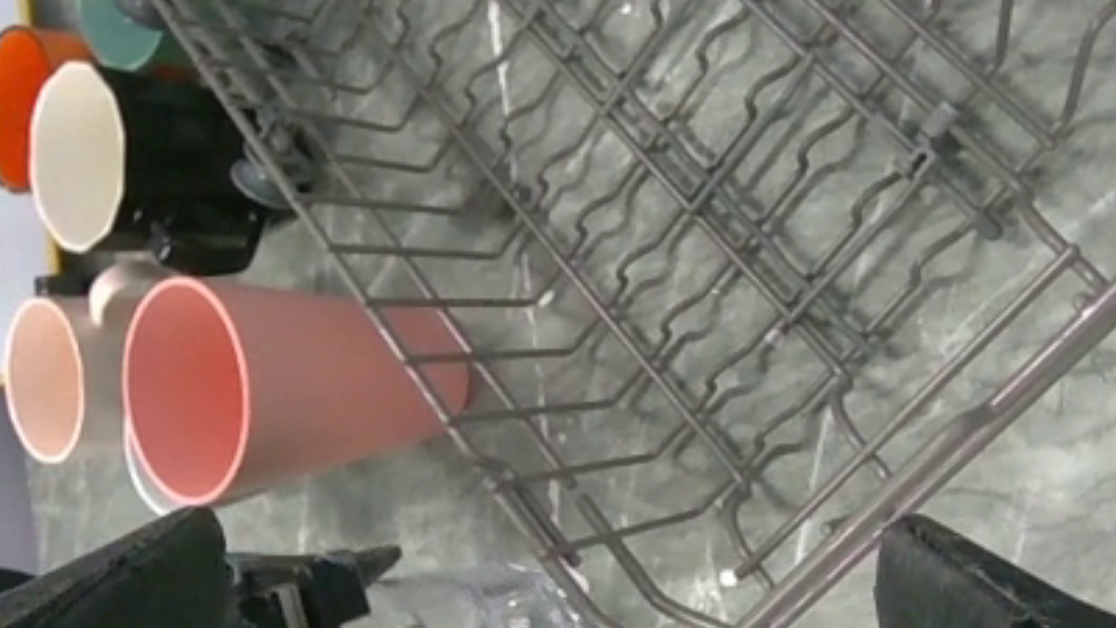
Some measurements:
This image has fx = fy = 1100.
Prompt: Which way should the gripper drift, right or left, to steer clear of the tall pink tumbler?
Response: Right.

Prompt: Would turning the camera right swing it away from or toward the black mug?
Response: Away from.

